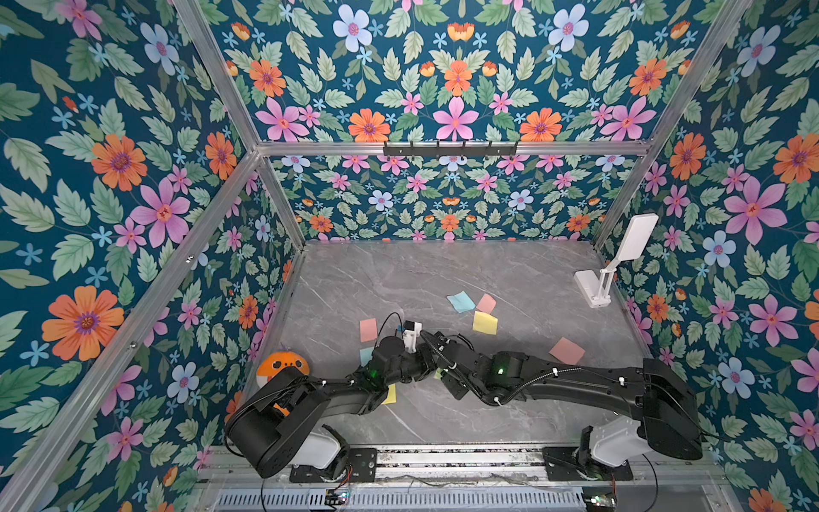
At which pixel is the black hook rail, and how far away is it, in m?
(412, 150), 0.936 m
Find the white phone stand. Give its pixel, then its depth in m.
(640, 227), 0.816 m
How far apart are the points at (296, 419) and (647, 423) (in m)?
0.48
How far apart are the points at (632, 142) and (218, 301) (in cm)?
126.7
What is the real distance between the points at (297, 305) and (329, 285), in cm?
12.0
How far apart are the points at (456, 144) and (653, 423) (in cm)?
82.4
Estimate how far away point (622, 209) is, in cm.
111.0
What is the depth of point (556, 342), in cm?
96.0
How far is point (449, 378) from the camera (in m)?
0.70
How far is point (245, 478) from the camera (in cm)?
73.6
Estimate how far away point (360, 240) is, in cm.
126.0
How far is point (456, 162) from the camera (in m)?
1.01
